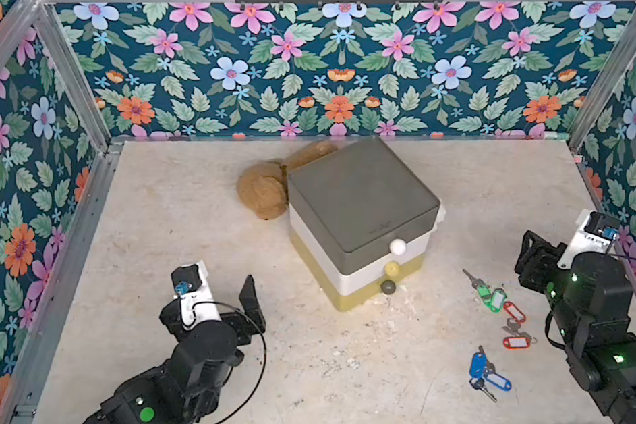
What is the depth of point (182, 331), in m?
0.694
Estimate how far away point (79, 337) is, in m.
0.917
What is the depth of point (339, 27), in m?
1.037
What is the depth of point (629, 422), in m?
0.528
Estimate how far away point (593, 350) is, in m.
0.580
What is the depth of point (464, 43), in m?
1.073
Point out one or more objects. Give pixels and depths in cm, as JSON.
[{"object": "yellow bottom drawer", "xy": [349, 302], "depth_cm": 93.4}, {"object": "brown plush teddy bear", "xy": [263, 184], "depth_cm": 99.3}]
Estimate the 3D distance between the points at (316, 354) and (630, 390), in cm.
50.2
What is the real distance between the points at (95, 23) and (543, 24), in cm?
93.0
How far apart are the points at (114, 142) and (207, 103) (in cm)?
27.2
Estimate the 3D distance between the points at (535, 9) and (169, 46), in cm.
76.6
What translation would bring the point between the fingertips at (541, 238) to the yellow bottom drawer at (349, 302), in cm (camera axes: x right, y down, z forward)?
-29.9, 13.7, 14.0
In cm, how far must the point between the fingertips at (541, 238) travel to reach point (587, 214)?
12.1
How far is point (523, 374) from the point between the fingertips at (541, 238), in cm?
26.0
